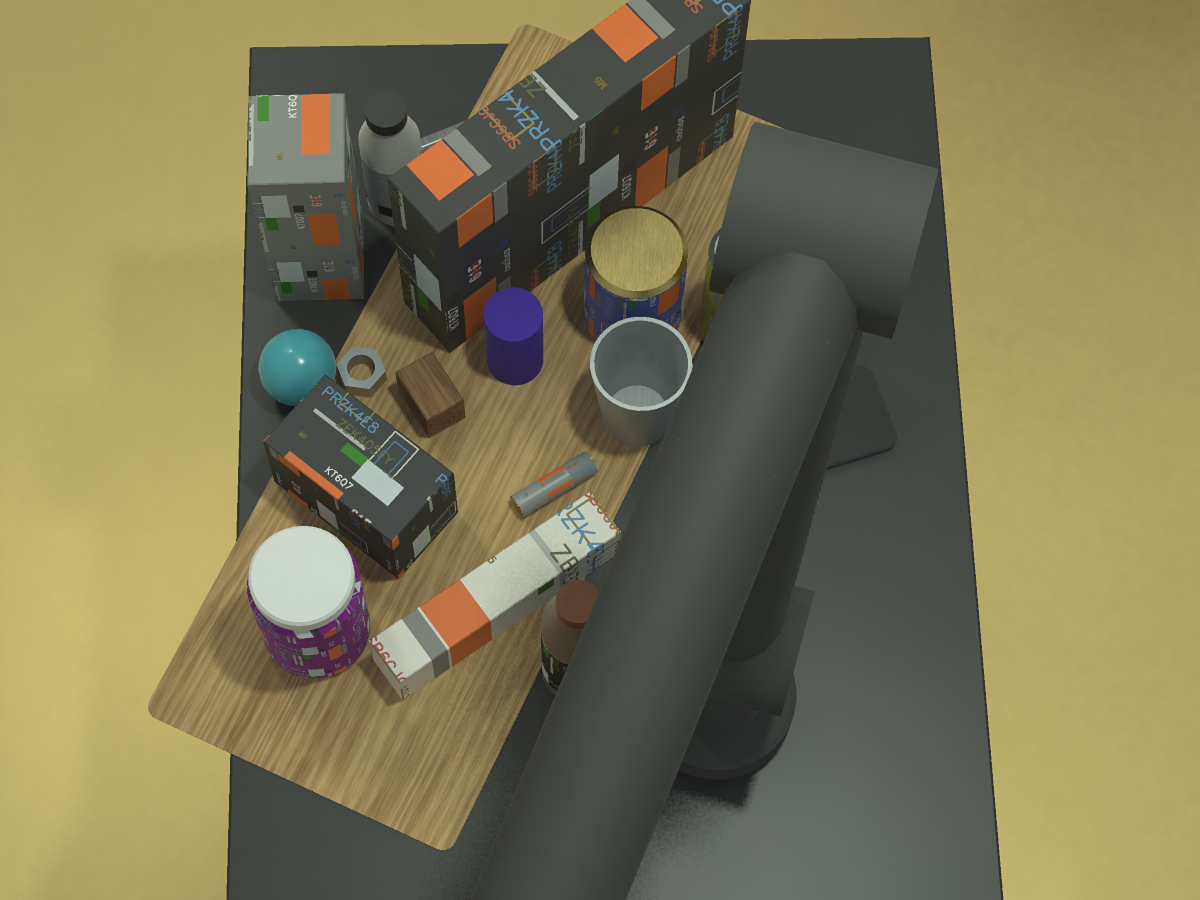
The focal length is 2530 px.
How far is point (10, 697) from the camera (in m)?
2.605
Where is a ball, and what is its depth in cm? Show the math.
Location: (295, 364)
Opposite edges: (263, 385), (326, 343)
Span in pixels = √((326 − 263)² + (385 − 343)²) = 76 px
True span ≈ 5.4 cm
Distance from the camera = focal length × true span / span in pixels = 2530 × 5.4 / 76 = 179.8 cm
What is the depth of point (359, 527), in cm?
178.9
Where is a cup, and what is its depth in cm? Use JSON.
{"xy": [639, 378], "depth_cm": 187.9}
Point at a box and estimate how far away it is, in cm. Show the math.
Location: (564, 156)
Opposite edges: (401, 279), (748, 13)
Span in pixels = √((748 − 401)² + (279 − 13)²) = 437 px
True span ≈ 31.6 cm
Distance from the camera = focal length × true span / span in pixels = 2530 × 31.6 / 437 = 182.9 cm
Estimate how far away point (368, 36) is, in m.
2.899
